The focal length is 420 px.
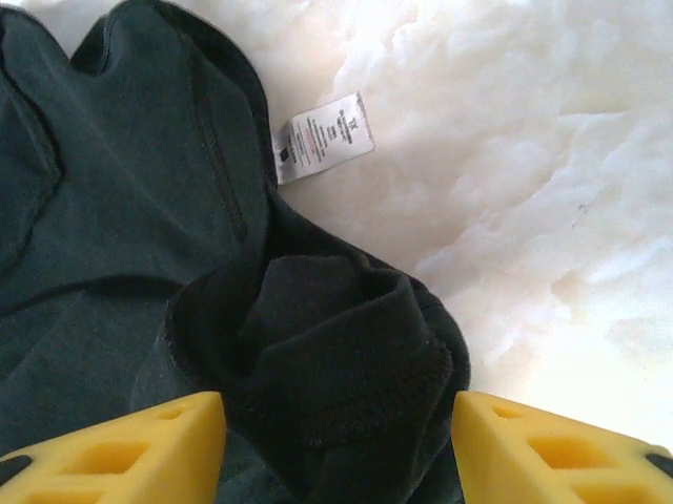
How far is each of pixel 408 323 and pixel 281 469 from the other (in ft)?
0.15

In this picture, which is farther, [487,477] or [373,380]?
[373,380]

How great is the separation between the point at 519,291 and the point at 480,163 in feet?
0.18

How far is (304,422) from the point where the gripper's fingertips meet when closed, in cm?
1.0

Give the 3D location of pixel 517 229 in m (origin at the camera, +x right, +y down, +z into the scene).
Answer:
(0.074, -0.011, 0.169)

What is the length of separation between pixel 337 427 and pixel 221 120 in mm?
129

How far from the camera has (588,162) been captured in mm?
162

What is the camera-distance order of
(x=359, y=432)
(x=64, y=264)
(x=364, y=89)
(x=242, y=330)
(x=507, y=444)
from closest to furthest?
(x=507, y=444)
(x=359, y=432)
(x=242, y=330)
(x=364, y=89)
(x=64, y=264)

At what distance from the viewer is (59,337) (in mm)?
206

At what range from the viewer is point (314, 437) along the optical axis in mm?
95

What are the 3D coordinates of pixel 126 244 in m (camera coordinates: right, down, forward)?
(-0.103, -0.006, 0.201)

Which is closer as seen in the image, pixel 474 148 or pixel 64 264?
pixel 474 148

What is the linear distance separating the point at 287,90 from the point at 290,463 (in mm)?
172

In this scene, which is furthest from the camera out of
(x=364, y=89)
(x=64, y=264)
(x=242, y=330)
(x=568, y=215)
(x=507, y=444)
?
(x=64, y=264)

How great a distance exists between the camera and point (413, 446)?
0.312ft

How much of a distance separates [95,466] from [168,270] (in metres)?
0.13

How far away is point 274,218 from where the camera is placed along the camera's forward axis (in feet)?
0.54

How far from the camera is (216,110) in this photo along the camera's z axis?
167 millimetres

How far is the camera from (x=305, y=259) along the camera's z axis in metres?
0.13

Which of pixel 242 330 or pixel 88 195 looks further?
pixel 88 195

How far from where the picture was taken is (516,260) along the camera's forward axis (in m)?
0.17

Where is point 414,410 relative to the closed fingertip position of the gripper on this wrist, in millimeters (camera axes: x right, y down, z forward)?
(17, 0, 1)

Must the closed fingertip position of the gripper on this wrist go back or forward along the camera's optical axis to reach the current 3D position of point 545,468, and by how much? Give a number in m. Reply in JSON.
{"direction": "back", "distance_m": 0.033}

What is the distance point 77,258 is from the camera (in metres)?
0.21

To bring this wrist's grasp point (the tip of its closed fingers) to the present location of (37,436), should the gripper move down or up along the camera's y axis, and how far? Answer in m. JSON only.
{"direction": "down", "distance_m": 0.055}

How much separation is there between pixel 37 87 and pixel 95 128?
2.77 inches

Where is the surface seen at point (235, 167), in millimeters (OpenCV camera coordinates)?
(-41, -36, 168)
